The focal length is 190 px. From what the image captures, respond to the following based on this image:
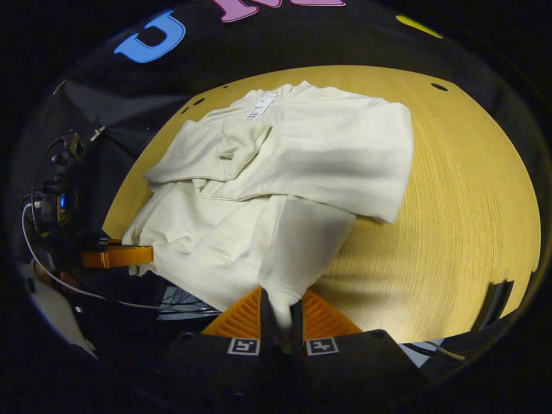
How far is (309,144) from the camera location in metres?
0.24

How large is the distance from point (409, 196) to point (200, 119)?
20.61 inches

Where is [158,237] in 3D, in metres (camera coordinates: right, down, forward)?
(-0.188, 0.055, 0.250)

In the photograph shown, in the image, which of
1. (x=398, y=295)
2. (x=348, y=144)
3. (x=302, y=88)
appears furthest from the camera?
(x=302, y=88)

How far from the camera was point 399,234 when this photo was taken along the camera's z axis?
0.16 m

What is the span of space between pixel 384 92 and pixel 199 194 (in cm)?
44.9

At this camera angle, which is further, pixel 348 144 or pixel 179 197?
pixel 179 197

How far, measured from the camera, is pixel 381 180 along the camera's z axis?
0.17m

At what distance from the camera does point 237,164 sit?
0.843 feet

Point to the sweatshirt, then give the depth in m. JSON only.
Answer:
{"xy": [301, 166], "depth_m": 0.217}

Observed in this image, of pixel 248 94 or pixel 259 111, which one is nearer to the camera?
pixel 259 111

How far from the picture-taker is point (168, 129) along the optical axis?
558 mm

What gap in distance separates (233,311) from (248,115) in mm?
409

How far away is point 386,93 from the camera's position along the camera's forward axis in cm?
27.5

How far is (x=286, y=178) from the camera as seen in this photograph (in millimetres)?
211

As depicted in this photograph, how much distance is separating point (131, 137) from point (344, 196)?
1.07 meters

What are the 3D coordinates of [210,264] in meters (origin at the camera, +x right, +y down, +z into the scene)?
(-0.076, 0.075, 0.197)

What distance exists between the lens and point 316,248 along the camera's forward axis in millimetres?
162
